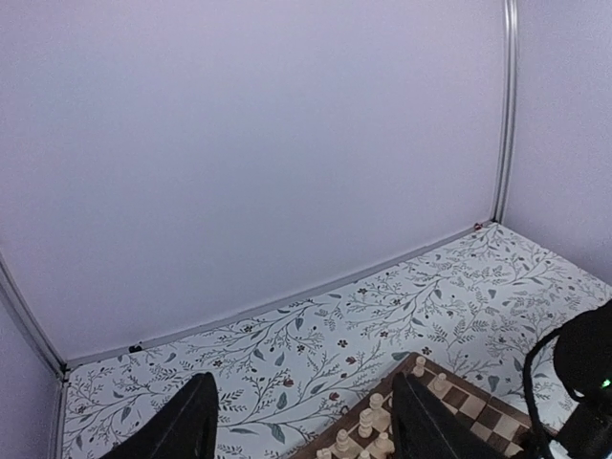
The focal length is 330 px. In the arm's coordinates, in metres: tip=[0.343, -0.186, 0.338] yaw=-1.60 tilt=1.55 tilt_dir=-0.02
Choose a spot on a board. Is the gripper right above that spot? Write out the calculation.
Board: at (495, 421)
Going straight down, the gripper lands: below the image
Gap right in the image ~ 0.231 m
Gap up in the image ~ 0.114 m
Image right, in the arm's axes = (cos(yaw), sin(yaw)) = (cos(-1.60), sin(-1.60)) = (-0.029, -1.000)
Image up, in the arm's axes = (-sin(yaw), cos(yaw)) = (1.000, -0.029)
Move = gap right * image right + gap up * image up = 0.231 * (-0.029, -1.000) + 0.114 * (1.000, -0.029) = (0.107, -0.234) m
Target = tip + move = (0.343, -0.186) + (0.107, -0.234) = (0.450, -0.420) m
Distance to move = sqrt(0.107**2 + (-0.234)**2) = 0.257 m
Lined up (within 0.02 m)? 0.257 >= 0.02, so no
